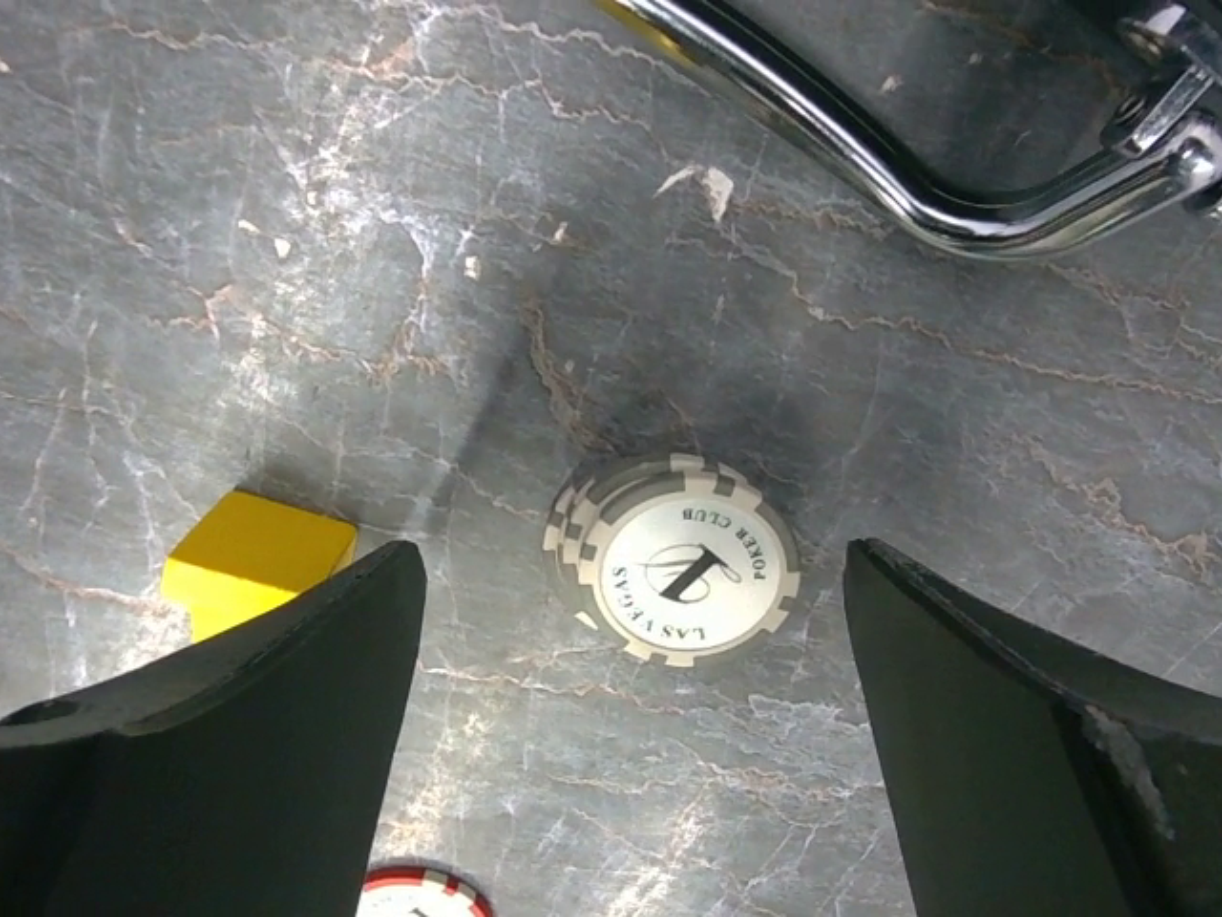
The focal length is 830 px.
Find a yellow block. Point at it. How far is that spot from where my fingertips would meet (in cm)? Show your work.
Where the fingertips would meet: pixel (634, 556), depth: about 14.9 cm
Yellow block: pixel (260, 553), depth: about 14.2 cm
Forward = object depth - fingertip depth = 14.2 - 14.9 = -0.7 cm
Right of the fingertips: about -6.5 cm
Down from the fingertips: about -0.1 cm
Total distance = sqrt(forward^2 + right^2 + down^2) = sqrt((-0.7)^2 + (-6.5)^2 + (-0.1)^2) = 6.5 cm
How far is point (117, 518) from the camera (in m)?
0.158
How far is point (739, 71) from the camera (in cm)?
11.6
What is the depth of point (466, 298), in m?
0.140
